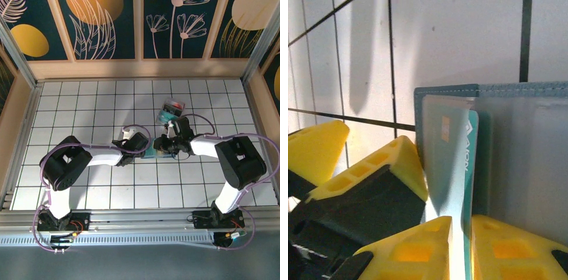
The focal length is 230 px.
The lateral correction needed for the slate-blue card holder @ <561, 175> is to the right.
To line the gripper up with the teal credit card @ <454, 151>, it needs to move 0.1 inches to the left.
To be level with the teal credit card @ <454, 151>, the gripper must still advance 1.1 inches.
